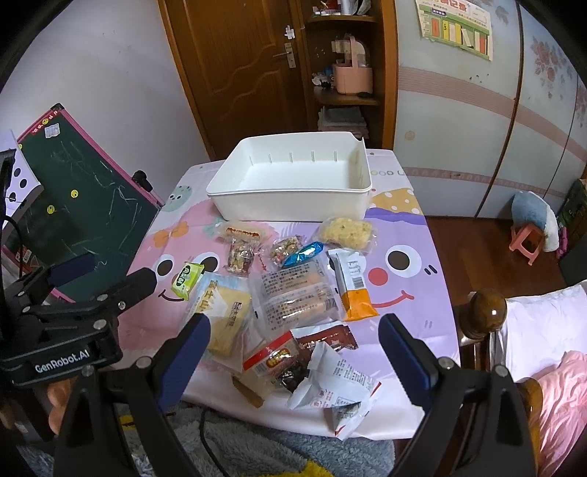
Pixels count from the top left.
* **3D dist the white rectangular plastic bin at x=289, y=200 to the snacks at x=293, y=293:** 18 centimetres
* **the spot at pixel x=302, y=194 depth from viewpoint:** 37 centimetres
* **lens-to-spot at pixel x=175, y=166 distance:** 127 centimetres
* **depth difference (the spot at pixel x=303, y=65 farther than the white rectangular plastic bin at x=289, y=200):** 68 centimetres
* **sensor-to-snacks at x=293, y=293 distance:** 29 centimetres
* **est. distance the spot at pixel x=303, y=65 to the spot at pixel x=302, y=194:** 131 centimetres
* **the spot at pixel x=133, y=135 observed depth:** 84 centimetres
